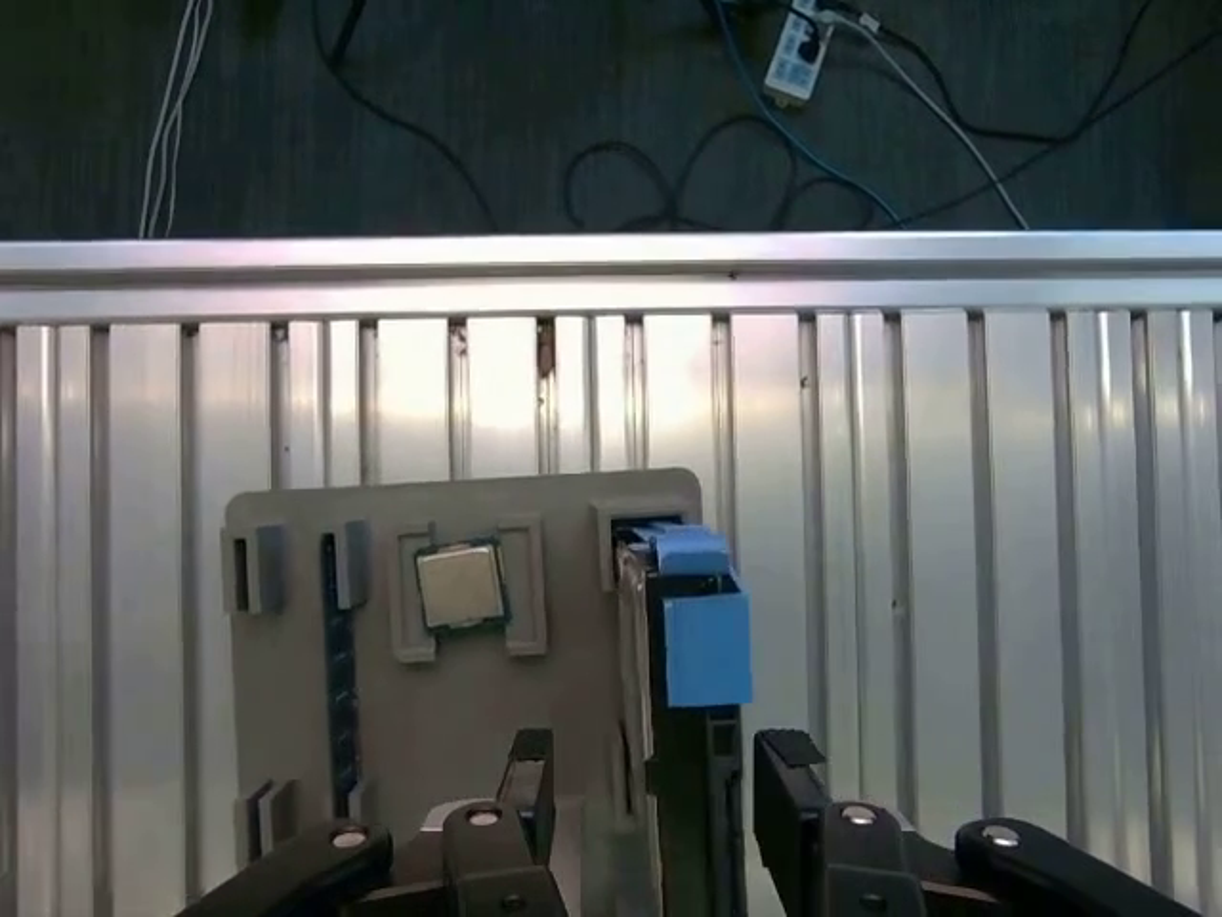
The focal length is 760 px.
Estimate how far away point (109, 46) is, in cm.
118.3
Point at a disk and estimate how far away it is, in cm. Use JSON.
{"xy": [692, 660], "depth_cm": 18.0}
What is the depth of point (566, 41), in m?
1.199
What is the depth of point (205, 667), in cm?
33.2
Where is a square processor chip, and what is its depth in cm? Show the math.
Location: (461, 587)
Edge pixels: (456, 545), (468, 627)
Size in pixels = √((468 − 456)² + (627 − 545)²) = 83 px
True size ≈ 3.4 cm
Depth = focal length × true size / size in pixels = 760 × 3.4 / 83 = 31.1 cm
